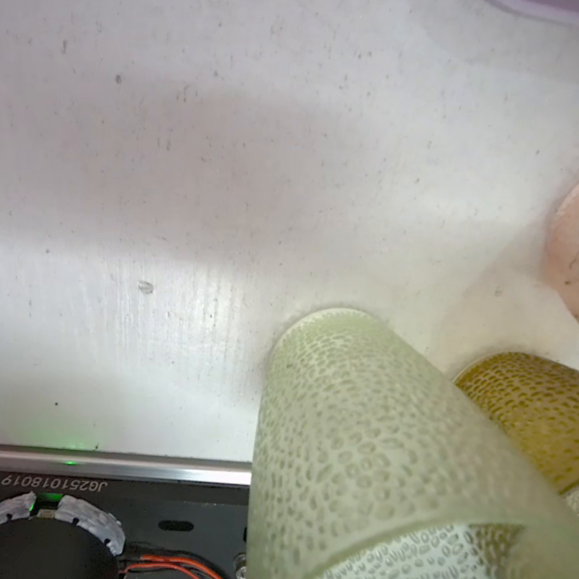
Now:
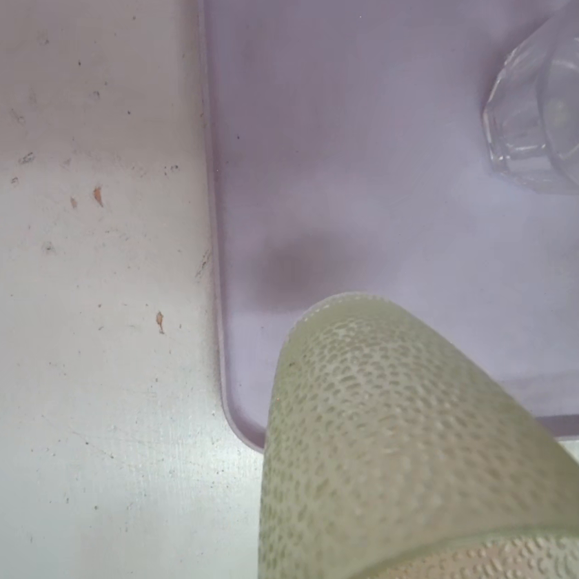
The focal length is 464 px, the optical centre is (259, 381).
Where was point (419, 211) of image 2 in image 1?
out of view
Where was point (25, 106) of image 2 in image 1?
out of view
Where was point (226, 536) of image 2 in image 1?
[337, 201]
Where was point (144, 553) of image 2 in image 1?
[191, 204]
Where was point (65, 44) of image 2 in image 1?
out of view
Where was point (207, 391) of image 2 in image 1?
out of view
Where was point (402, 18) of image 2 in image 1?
out of view
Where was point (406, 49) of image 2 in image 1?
out of view
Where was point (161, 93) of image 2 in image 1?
out of view
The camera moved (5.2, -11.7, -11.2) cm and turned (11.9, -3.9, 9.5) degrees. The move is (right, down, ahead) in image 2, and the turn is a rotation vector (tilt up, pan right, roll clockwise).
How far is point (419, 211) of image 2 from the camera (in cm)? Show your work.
In image 1: out of view, so can't triangulate
Depth by eye ≈ 23.1 cm
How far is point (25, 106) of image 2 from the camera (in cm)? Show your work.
In image 1: out of view, so can't triangulate
Depth by eye ≈ 21.2 cm
